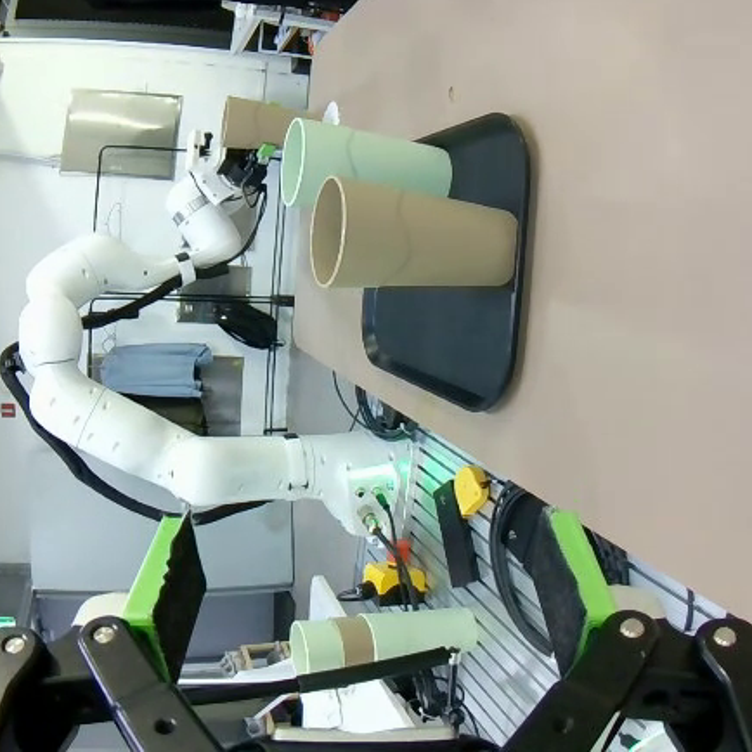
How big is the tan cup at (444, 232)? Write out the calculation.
True span ≈ 16.8 cm
Endpoints: (311, 232), (517, 232)
Span in pixels = 517 − 311 = 206 px
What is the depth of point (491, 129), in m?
0.53
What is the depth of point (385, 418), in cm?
104.8
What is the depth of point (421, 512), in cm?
96.6
